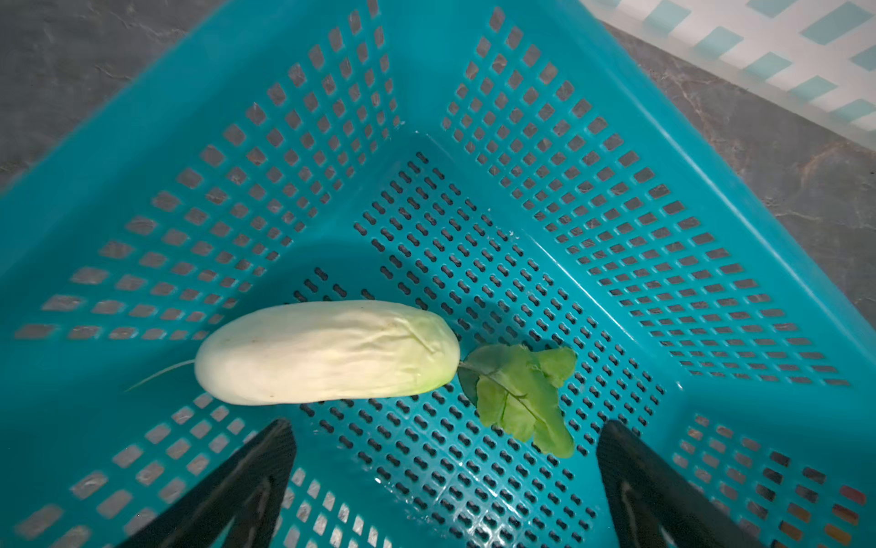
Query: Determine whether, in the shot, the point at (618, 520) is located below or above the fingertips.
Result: Below
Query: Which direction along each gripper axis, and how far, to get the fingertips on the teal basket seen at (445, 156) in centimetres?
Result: Right 0.4 cm, then up 5.4 cm, then forward 16.4 cm
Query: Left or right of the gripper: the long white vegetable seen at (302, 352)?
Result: Left
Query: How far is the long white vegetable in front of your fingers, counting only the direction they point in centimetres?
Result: ~5.0 cm
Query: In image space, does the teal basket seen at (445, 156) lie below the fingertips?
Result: No
